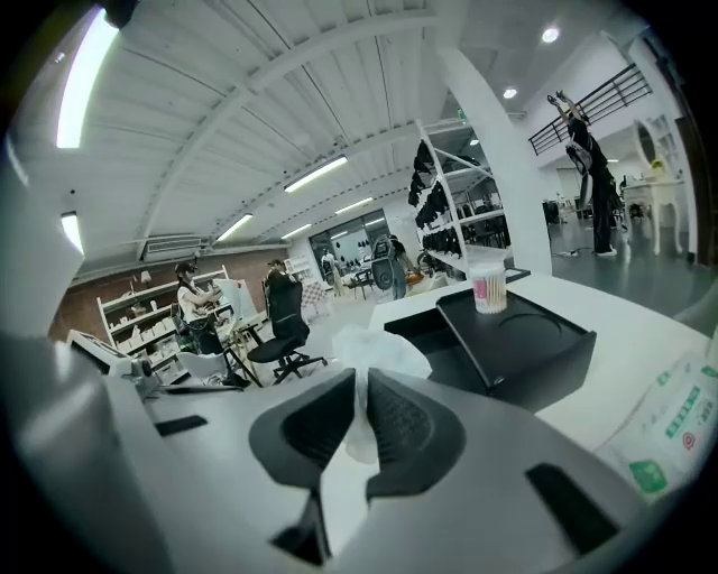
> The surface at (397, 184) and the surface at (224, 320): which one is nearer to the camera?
The surface at (224, 320)
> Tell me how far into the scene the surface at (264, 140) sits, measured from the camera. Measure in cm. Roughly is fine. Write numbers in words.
One hundred seventy-eight centimetres
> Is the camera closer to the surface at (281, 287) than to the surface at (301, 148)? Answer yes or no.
Yes
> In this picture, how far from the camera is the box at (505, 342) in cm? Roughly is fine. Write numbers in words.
Seventeen centimetres
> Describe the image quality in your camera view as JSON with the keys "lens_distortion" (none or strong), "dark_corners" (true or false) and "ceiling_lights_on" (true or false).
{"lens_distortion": "strong", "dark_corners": true, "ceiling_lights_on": true}
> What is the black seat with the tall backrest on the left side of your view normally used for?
Sitting at a desk
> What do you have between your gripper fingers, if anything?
A white, tissue-like item
